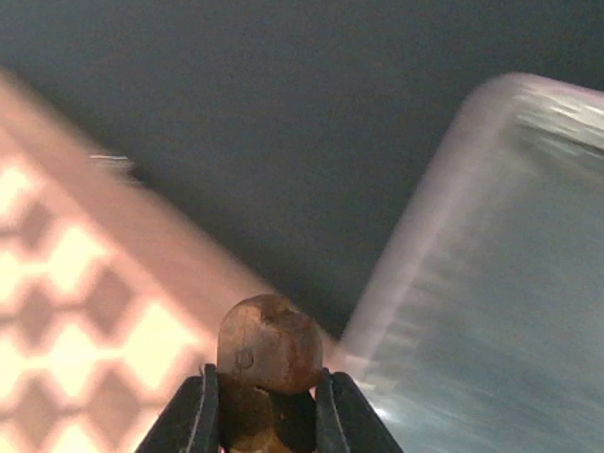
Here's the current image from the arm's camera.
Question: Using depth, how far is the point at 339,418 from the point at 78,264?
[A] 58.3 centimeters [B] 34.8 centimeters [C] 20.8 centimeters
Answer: [C]

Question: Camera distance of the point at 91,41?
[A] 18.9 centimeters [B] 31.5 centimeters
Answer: [B]

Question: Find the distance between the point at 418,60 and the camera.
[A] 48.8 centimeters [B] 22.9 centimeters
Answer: [B]

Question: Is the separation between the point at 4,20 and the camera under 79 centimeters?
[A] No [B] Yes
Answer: [B]

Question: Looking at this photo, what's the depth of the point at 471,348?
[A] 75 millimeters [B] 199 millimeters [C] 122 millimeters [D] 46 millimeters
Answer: [B]

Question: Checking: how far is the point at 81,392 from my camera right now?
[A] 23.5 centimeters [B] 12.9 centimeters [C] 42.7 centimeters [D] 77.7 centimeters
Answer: [A]

